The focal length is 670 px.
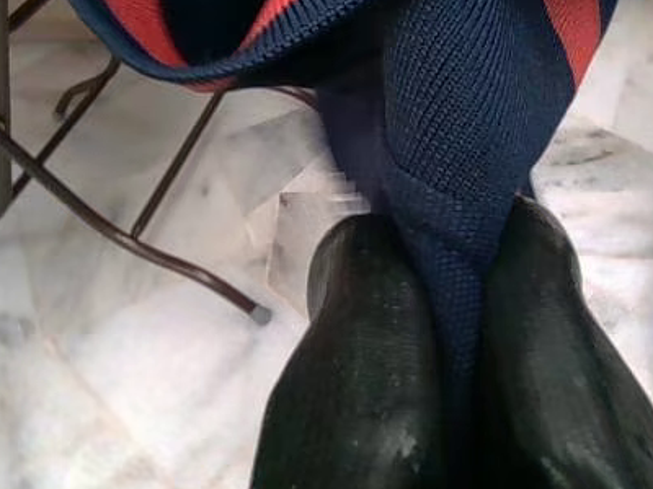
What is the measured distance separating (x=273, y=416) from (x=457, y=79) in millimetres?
38

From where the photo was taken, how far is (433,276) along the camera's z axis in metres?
0.07

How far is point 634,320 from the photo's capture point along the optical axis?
2.840 feet

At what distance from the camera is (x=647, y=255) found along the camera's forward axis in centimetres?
92.6

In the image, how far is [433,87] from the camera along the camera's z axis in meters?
0.07

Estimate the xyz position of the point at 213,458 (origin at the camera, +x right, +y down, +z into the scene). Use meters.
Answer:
(-0.138, 0.264, 0.843)

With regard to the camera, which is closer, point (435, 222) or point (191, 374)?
point (435, 222)

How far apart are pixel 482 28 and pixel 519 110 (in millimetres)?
10

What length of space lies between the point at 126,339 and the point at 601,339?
3.201 feet

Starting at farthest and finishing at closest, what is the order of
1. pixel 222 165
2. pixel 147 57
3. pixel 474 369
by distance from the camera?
pixel 222 165
pixel 147 57
pixel 474 369

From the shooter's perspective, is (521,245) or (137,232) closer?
(521,245)

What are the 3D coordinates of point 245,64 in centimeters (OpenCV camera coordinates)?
(-0.9, -2.1, 7.7)

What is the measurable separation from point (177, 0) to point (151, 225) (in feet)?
3.46

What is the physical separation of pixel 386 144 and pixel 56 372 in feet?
3.25

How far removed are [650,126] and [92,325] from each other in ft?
3.18

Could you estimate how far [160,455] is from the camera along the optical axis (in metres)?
0.86

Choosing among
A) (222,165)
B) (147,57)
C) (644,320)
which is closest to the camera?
(147,57)

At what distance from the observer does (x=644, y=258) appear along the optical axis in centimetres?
92.2

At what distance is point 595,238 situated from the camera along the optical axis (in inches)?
37.79

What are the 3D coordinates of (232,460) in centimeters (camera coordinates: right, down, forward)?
(-11.3, 26.5, 83.7)

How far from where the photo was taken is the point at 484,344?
6.5 centimetres

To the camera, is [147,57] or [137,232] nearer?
[147,57]

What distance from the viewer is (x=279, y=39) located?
71 millimetres
